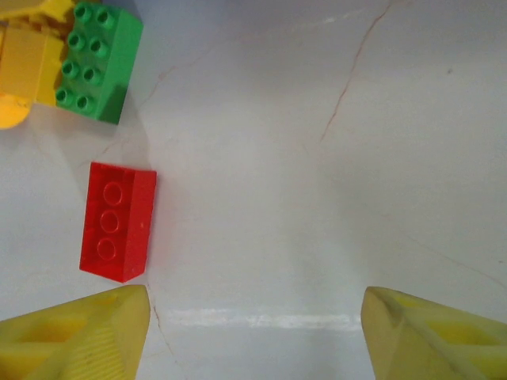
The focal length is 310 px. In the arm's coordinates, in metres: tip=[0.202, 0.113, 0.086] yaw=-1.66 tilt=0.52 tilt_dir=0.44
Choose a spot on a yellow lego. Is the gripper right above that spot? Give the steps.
Yellow lego: at (24, 64)
Spot straight below the gripper: (295, 250)
Offset right in the image ≈ -0.150 m
Offset up in the image ≈ 0.104 m
Image right, in the arm's axes = (cos(yaw), sin(yaw)) = (cos(-1.66), sin(-1.66)) = (-0.089, -0.996)
Image up, in the arm's axes = (-sin(yaw), cos(yaw)) = (0.996, -0.089)
Move = offset right * image right + offset up * image up = -0.150 * (-0.089, -0.996) + 0.104 * (0.996, -0.089) = (0.117, 0.140) m
Target = tip + move = (0.202, 0.113) + (0.117, 0.140) = (0.319, 0.253) m
Distance to move = sqrt(0.117^2 + 0.140^2) = 0.182 m
Lined up (within 0.02 m)? 0.182 >= 0.02, so no
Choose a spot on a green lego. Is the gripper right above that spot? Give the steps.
Green lego: at (99, 64)
Spot straight below the gripper: (295, 250)
Offset right in the image ≈ -0.109 m
Offset up in the image ≈ 0.104 m
Image right, in the arm's axes = (cos(yaw), sin(yaw)) = (cos(-1.66), sin(-1.66)) = (-0.089, -0.996)
Image up, in the arm's axes = (-sin(yaw), cos(yaw)) = (0.996, -0.089)
Move = offset right * image right + offset up * image up = -0.109 * (-0.089, -0.996) + 0.104 * (0.996, -0.089) = (0.113, 0.099) m
Target = tip + move = (0.202, 0.113) + (0.113, 0.099) = (0.315, 0.212) m
Distance to move = sqrt(0.113^2 + 0.099^2) = 0.150 m
Lined up (within 0.02 m)? 0.150 >= 0.02, so no
